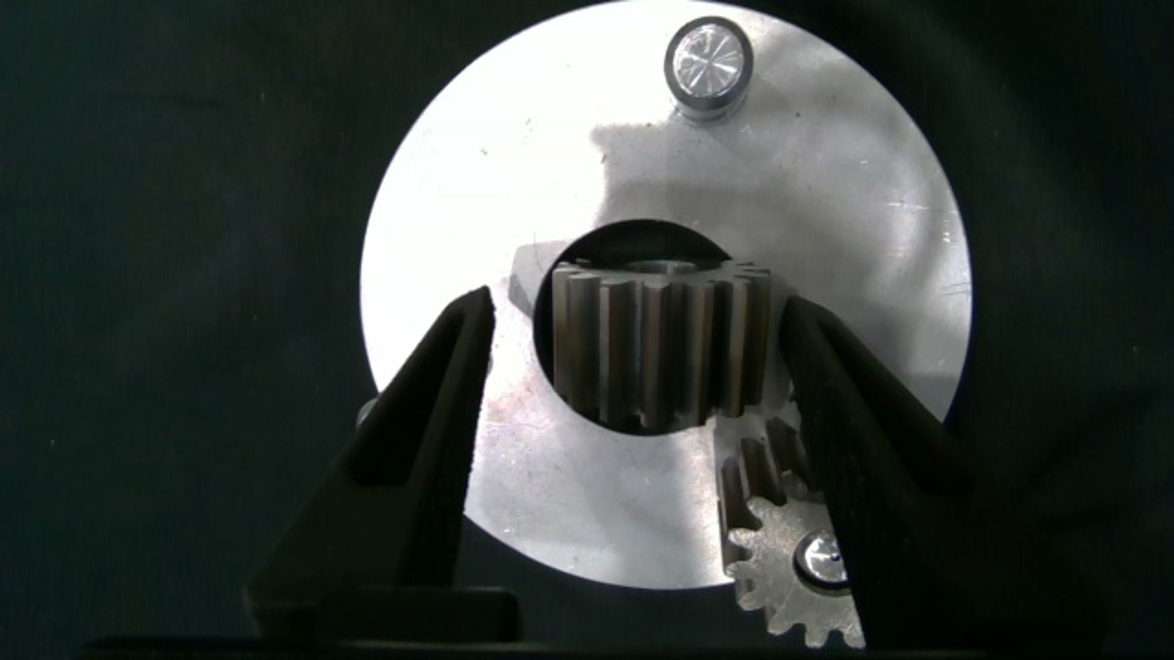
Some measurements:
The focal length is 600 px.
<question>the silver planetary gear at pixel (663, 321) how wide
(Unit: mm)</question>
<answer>Around 41 mm, I'd say.</answer>
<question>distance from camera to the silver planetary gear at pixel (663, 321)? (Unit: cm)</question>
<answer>Its depth is about 10.8 cm.</answer>
